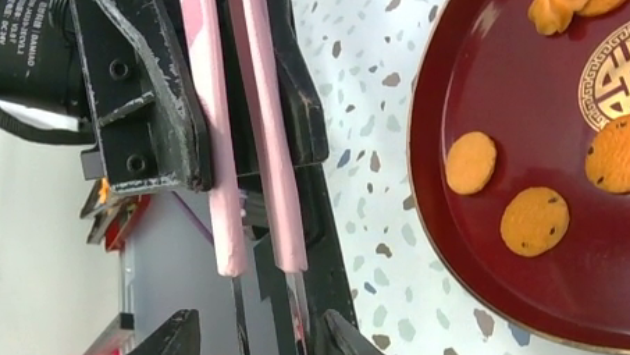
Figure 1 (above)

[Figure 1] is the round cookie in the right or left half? Right
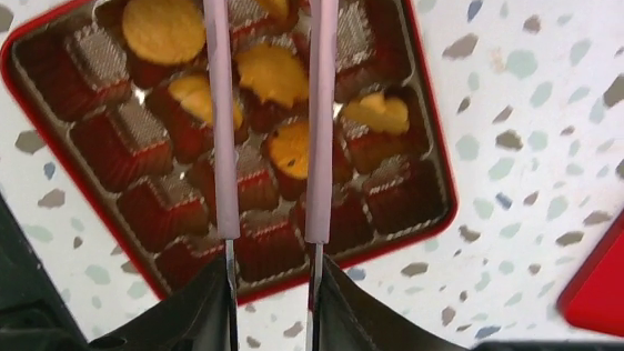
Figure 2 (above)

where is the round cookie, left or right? Left
